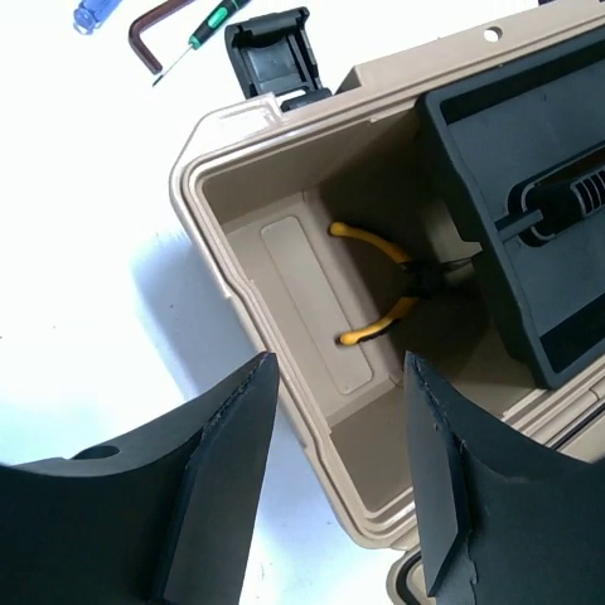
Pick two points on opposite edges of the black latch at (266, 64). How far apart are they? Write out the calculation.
Physical size ≈ 4.9 cm
Edge pixels: (235, 74), (312, 52)
Size in pixels = sqrt((312 - 235)^2 + (74 - 52)^2) = 80 px
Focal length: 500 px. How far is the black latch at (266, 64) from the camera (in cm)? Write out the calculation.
Distance = focal length * physical size / size in pixels = 500 * 4.9 / 80 = 30.6 cm
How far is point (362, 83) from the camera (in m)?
0.28
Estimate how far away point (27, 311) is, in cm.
35.6
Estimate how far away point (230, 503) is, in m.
0.10
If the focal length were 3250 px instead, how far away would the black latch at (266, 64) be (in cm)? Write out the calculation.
Distance = focal length * physical size / size in pixels = 3250 * 4.9 / 80 = 199.1 cm
